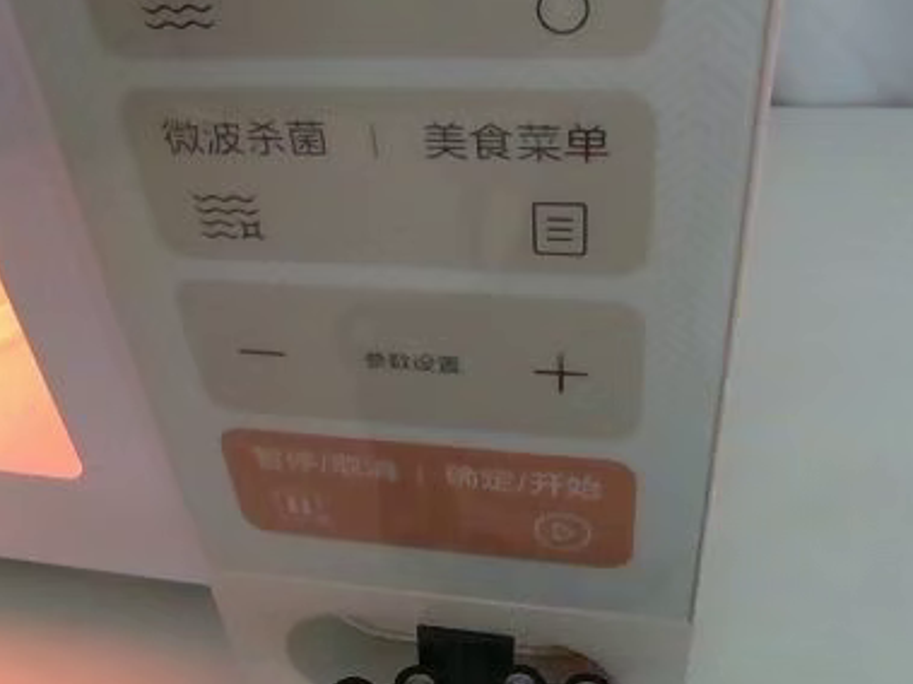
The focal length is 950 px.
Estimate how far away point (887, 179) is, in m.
0.346
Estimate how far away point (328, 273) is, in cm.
11.4
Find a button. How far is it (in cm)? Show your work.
Pixel: (540, 367)
Edges: (190, 345), (642, 372)
Apparent size = sqrt((642 - 190)^2 + (372 - 345)^2) = 453 px
Real size ≈ 5.8 cm
Depth = focal length * real size / apparent size = 950 * 5.8 / 453 = 12.2 cm
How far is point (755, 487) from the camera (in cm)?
24.3
